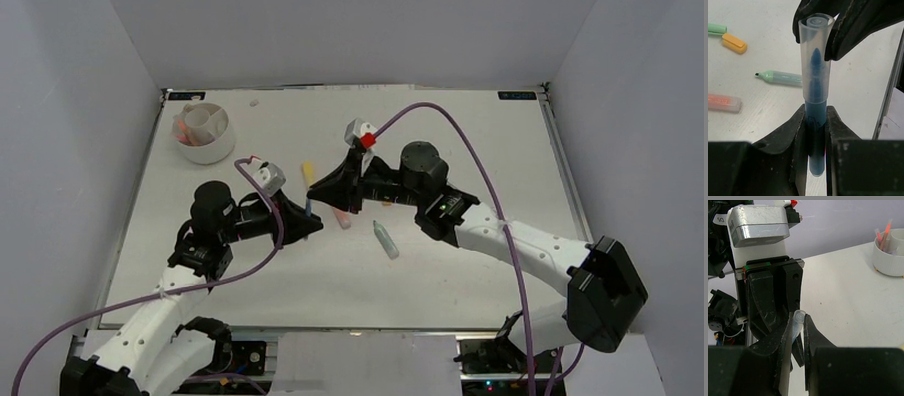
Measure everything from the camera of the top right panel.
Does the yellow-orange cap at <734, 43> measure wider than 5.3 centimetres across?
No
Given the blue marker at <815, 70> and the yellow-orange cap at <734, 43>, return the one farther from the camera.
The yellow-orange cap
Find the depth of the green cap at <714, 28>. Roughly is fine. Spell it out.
Thirty-seven centimetres
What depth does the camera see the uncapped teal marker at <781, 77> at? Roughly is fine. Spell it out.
Thirty-eight centimetres
